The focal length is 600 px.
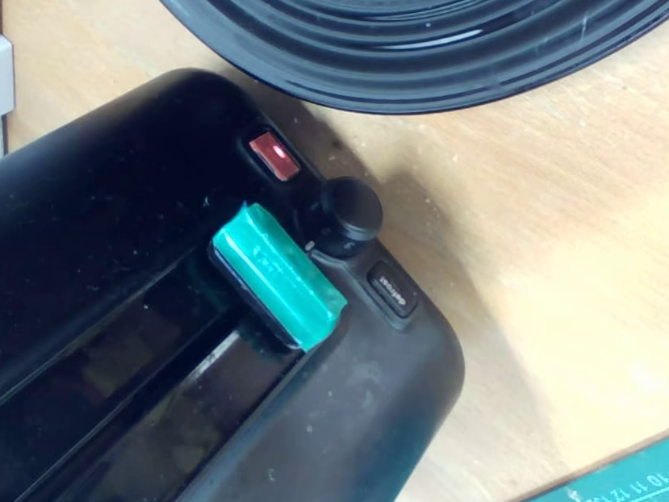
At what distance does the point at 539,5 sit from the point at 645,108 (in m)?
0.06

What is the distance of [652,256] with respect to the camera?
0.27 meters

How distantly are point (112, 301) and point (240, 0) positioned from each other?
15.9cm

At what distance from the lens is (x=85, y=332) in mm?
199

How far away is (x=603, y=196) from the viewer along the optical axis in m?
0.27

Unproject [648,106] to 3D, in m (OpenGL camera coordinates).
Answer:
(0.118, 0.054, -0.244)

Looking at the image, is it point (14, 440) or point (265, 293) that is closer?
point (14, 440)

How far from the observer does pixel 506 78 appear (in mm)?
240

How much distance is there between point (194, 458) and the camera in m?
0.20

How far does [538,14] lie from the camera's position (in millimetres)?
226

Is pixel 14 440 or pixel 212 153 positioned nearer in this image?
pixel 14 440

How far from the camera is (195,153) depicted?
266 millimetres

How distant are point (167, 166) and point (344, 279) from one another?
0.10 metres

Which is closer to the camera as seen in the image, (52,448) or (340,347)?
(52,448)

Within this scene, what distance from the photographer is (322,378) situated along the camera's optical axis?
0.818 feet

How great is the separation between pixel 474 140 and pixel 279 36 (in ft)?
0.34

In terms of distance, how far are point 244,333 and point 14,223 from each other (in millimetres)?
95

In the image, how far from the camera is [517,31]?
23.2cm

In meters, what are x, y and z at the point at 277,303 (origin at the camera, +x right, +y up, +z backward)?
(-0.023, -0.021, -0.239)

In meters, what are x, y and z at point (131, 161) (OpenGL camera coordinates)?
(-0.084, 0.037, -0.244)
